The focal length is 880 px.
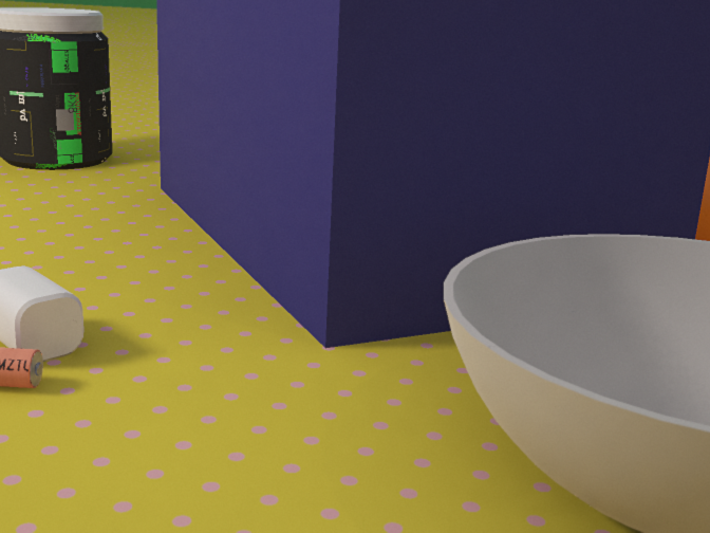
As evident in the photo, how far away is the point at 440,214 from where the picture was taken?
375mm

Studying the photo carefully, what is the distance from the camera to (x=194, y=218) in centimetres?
54.7

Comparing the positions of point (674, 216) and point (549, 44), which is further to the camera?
point (674, 216)

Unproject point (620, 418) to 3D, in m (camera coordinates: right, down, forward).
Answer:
(0.061, 0.035, 0.205)

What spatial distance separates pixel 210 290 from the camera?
1.416 ft

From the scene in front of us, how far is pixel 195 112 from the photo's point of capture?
52.3 cm

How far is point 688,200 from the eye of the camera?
0.435m

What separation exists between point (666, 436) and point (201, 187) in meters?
0.375

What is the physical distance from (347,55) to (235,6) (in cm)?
12.8

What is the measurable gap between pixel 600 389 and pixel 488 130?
11.8cm

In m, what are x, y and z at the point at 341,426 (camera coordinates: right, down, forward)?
(-0.005, 0.056, 0.307)

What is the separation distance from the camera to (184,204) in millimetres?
569

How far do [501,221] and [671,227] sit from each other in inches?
3.97

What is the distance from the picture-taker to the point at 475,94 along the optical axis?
1.197 ft

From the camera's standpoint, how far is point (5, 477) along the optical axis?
0.870ft

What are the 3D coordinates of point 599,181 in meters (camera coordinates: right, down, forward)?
(0.112, -0.039, 0.407)

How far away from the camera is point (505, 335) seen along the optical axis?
0.313 m

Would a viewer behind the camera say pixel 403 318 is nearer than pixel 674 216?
Yes

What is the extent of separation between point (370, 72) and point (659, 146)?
0.157 metres

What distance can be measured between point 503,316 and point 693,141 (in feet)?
0.562
